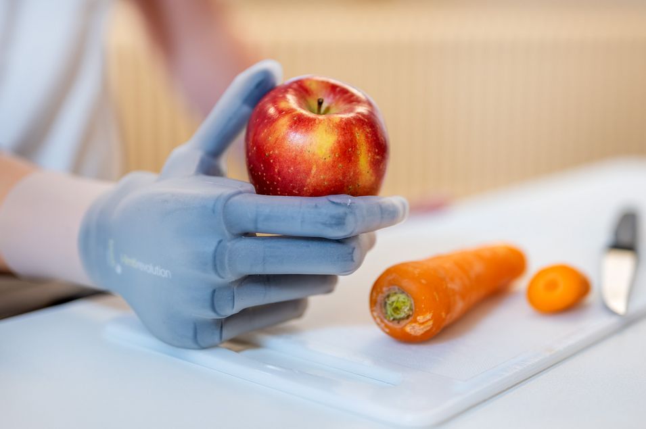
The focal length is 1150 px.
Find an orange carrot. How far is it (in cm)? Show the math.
Pixel: (440, 290)
Endpoints: (373, 317), (523, 255)
Size in the image = sqrt((523 - 373)^2 + (317 - 255)^2) = 162 px
True size: about 9.5 cm
Distance from the camera = focal length * true size / size in the image = 1150 * 9.5 / 162 = 67.4 cm
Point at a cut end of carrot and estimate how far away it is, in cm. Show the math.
Pixel: (557, 288)
Endpoints: (527, 296), (588, 280)
Size in the image = sqrt((588 - 527)^2 + (296 - 280)^2) = 63 px
True size: about 3.9 cm
Distance from the camera = focal length * true size / size in the image = 1150 * 3.9 / 63 = 71.2 cm
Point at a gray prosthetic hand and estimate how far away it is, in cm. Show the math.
Pixel: (217, 236)
Endpoints: (82, 258), (406, 209)
Size in the image = sqrt((406 - 82)^2 + (258 - 209)^2) = 328 px
True size: about 18.1 cm
Distance from the camera = focal length * true size / size in the image = 1150 * 18.1 / 328 = 63.5 cm
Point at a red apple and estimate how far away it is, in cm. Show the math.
Pixel: (316, 140)
Endpoints: (245, 138), (387, 143)
Size in the image = sqrt((387 - 245)^2 + (143 - 138)^2) = 142 px
True size: about 7.9 cm
Distance from the camera = focal length * true size / size in the image = 1150 * 7.9 / 142 = 64.0 cm
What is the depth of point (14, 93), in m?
0.98
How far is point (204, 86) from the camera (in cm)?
106.4
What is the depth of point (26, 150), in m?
1.00
